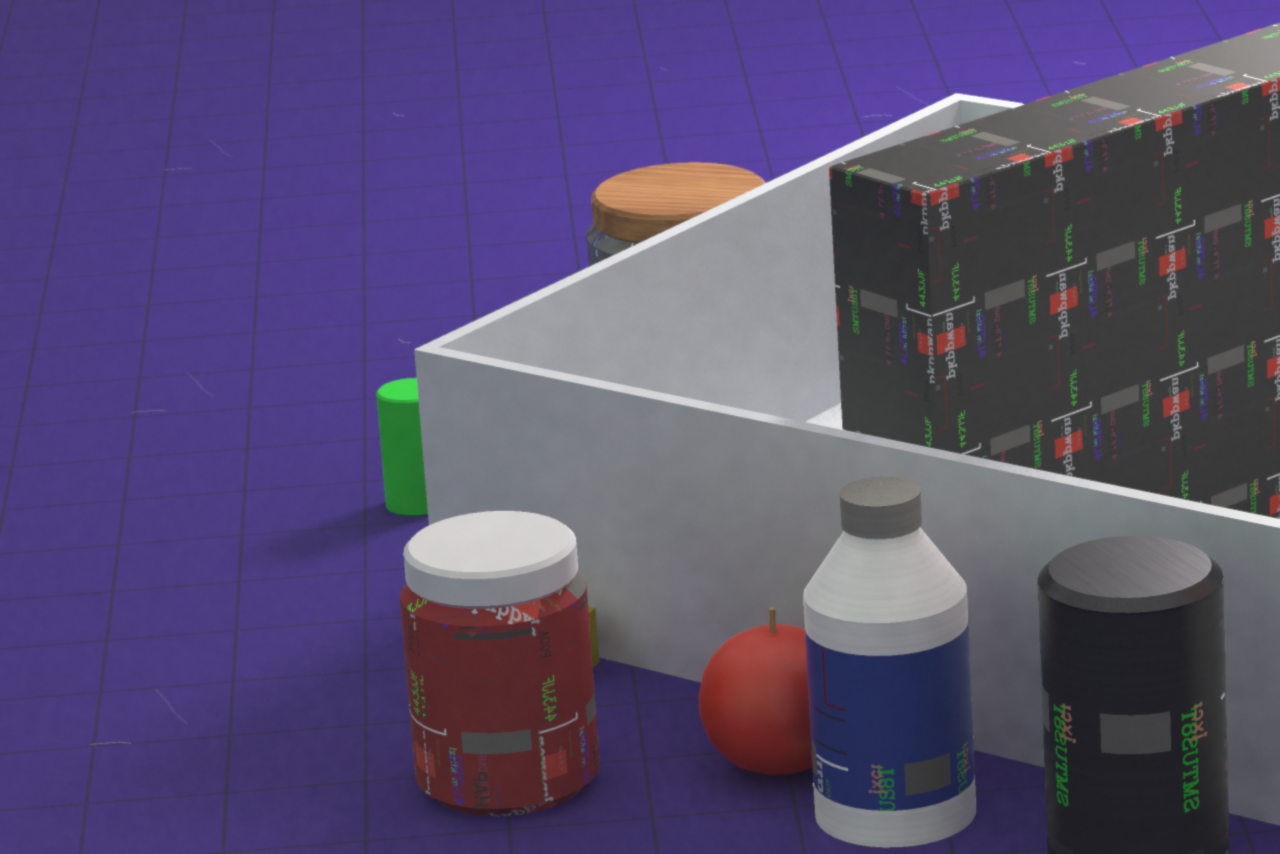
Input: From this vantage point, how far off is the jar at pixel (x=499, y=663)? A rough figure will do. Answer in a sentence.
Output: The distance from the camera to the jar at pixel (x=499, y=663) is 1.8 meters.
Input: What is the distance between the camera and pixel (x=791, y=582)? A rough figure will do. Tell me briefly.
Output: The image puts pixel (x=791, y=582) at a depth of 1.9 meters.
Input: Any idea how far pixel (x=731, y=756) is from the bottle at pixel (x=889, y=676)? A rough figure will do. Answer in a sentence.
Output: Measured point to point, pixel (x=731, y=756) and the bottle at pixel (x=889, y=676) are 0.1 meters apart.
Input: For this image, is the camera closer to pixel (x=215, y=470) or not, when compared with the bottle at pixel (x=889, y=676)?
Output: Nope
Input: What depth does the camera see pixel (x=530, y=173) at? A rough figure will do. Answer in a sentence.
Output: The distance from the camera to pixel (x=530, y=173) comes out to 2.6 meters.
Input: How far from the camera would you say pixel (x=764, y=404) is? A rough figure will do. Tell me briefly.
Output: The range from the camera to pixel (x=764, y=404) is 2.2 meters.
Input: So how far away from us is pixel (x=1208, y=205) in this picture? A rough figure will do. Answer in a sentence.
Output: In this image, the depth of pixel (x=1208, y=205) is roughly 2.0 meters.
